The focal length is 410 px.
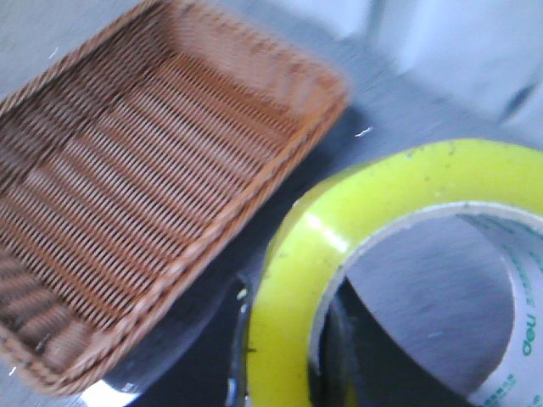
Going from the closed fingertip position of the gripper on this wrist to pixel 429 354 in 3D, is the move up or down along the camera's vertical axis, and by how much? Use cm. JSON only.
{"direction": "down", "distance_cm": 8.8}

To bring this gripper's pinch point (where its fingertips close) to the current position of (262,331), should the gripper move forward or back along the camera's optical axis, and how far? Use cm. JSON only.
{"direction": "back", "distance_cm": 4.0}

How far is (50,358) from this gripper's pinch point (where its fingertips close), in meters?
0.220

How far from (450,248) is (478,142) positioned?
11.69 inches

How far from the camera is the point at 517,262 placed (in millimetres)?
114

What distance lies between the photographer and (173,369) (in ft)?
0.214

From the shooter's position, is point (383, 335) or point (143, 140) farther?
point (143, 140)

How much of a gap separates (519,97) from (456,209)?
0.380 meters

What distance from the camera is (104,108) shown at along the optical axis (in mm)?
412

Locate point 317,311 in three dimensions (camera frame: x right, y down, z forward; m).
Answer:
(0.008, 0.022, 0.078)

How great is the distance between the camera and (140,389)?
1.008ft

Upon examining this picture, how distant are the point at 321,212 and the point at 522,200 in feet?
0.122

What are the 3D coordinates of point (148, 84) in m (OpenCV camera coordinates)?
(-0.128, -0.112, 0.424)

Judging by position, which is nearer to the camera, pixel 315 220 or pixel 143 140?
pixel 315 220

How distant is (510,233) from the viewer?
0.338ft

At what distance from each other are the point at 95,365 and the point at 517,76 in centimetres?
40.6

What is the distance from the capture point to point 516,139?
395mm

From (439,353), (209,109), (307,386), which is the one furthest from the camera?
(209,109)

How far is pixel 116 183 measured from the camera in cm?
37.3

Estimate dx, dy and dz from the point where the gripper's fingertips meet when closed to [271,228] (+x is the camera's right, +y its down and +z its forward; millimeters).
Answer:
(-4, -2, 243)

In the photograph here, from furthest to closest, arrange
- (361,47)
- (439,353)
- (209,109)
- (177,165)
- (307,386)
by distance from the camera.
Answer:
(361,47), (209,109), (177,165), (439,353), (307,386)

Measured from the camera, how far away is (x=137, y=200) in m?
0.365

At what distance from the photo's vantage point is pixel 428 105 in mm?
416

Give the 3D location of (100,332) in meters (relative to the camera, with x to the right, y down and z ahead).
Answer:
(-0.129, 0.102, 0.310)

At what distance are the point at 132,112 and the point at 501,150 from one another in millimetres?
383

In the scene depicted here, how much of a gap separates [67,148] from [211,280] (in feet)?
0.618

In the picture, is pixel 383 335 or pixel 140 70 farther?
pixel 140 70
